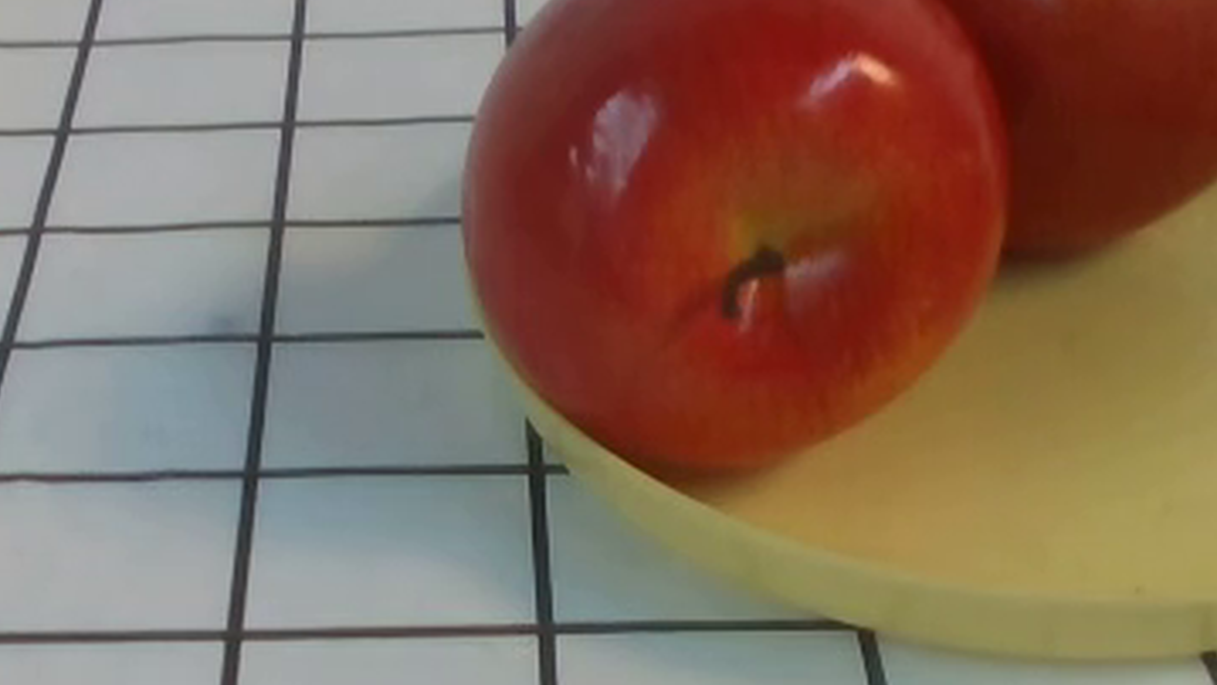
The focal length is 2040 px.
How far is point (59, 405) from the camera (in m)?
0.367
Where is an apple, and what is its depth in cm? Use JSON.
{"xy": [733, 188], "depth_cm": 28.9}
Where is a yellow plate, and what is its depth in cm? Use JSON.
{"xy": [1184, 439], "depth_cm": 33.7}
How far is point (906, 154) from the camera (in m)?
0.290
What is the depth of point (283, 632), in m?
0.319
